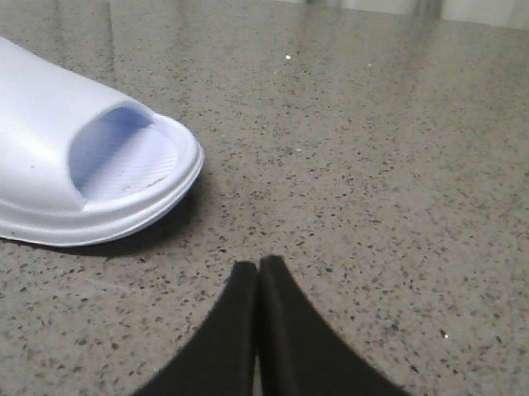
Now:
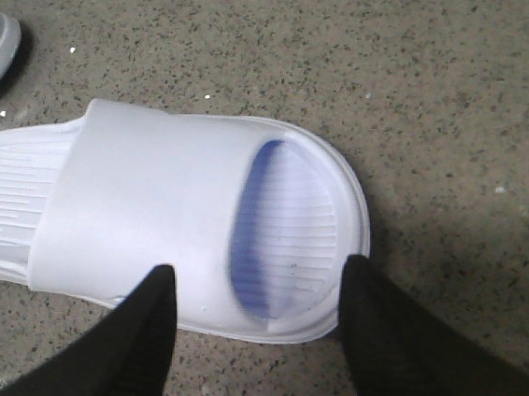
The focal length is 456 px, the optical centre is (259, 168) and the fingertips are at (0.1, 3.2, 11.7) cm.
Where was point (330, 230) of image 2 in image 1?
[168, 167]
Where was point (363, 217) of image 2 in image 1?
[197, 161]
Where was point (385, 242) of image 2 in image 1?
[209, 208]
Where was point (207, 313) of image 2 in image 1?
[33, 171]
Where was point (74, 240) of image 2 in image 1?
out of view
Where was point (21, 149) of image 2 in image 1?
out of view
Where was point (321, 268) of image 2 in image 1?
[150, 180]
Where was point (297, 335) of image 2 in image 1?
[108, 226]
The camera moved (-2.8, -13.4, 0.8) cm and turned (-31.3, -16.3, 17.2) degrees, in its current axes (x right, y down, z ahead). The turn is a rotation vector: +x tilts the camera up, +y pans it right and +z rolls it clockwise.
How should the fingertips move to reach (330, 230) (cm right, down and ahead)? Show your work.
Same point in image 1: (168, 167)
Lens distortion: small
Corrected for the turn = (168, 167) rotated by (31.3, 16.3, -17.2) degrees = (259, -93)
Disparity in y = -93 - 230 = -323 px
Pixels from centre = -93 - 168 = -261 px
Depth = (focal length * move down - pixels from centre * move ahead) / disparity = (456 * (-13.4) - (-261) * 0.8) / (-323) = (-6110.4 - (-208.8)) / (-323) = -5901.6 / (-323) = 18.3 cm
Right of the camera = (x - centre x) * depth / focal length = (330 - 259) * 18.3 / 456 = 2.8 cm
Down from the camera = (y - centre y) * depth / focal length = (230 - 168) * 18.3 / 456 = 2.5 cm
Offset = (right, down, depth) - fingertips = (2.8, 2.5, 18.3) - (0.1, 3.2, 11.7) = (2.7, -0.7, 6.6) cm
Would closing now pinch that exact spot? no
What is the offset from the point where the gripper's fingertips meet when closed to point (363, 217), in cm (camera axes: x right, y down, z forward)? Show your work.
Same point in image 1: (197, 161)
Lens distortion: small
Corrected for the turn = (197, 161) rotated by (31.3, 16.3, -17.2) degrees = (288, -114)
Disparity in y = -114 - 217 = -331 px
Pixels from centre = -114 - 168 = -282 px
Depth = (focal length * move down - pixels from centre * move ahead) / disparity = (456 * (-13.4) - (-282) * 0.8) / (-331) = (-6110.4 - (-225.6)) / (-331) = -5884.8 / (-331) = 17.8 cm
Right of the camera = (x - centre x) * depth / focal length = (363 - 259) * 17.8 / 456 = 4.1 cm
Down from the camera = (y - centre y) * depth / focal length = (217 - 168) * 17.8 / 456 = 1.9 cm
Offset = (right, down, depth) - fingertips = (4.1, 1.9, 17.8) - (0.1, 3.2, 11.7) = (4.0, -1.3, 6.1) cm
Would closing now pinch that exact spot? no
